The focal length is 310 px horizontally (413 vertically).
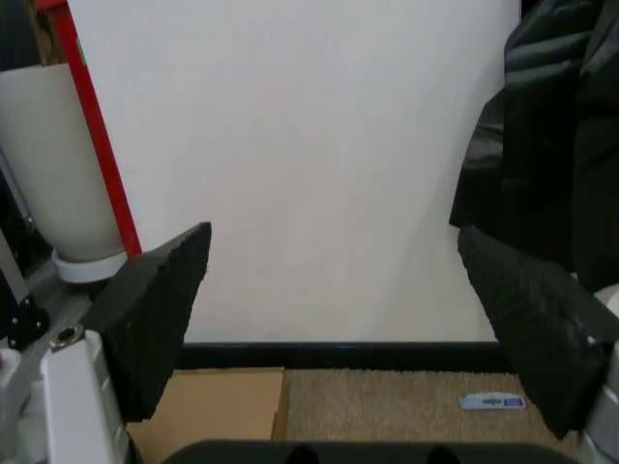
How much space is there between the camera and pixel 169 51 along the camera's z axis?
47.1 cm

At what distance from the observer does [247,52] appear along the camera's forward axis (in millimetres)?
458

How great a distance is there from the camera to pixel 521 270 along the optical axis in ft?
0.305

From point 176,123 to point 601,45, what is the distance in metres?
0.571

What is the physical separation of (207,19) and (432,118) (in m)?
0.349

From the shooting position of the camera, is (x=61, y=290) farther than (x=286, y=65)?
Yes

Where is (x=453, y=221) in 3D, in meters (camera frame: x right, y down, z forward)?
(0.225, -0.018, 0.484)

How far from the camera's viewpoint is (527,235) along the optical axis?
0.424 m

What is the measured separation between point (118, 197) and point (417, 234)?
0.689 metres

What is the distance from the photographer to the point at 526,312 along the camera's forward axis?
8.9 centimetres

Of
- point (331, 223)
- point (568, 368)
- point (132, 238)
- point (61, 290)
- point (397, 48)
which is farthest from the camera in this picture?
point (61, 290)

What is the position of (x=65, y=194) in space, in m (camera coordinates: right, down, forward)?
(-0.618, -0.080, 0.772)

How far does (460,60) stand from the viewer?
0.427 meters

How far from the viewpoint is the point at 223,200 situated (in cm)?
54.5

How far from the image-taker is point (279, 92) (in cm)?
47.2

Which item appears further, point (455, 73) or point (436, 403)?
point (436, 403)

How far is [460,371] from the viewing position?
0.592m

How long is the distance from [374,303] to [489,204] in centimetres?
22.8

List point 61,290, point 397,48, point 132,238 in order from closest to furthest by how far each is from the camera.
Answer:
point 397,48 < point 132,238 < point 61,290

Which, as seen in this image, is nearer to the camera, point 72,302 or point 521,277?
point 521,277

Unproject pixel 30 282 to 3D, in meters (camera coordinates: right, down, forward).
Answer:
(-0.913, 0.111, 0.998)

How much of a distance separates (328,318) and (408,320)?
0.491ft

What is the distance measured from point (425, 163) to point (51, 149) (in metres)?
0.832
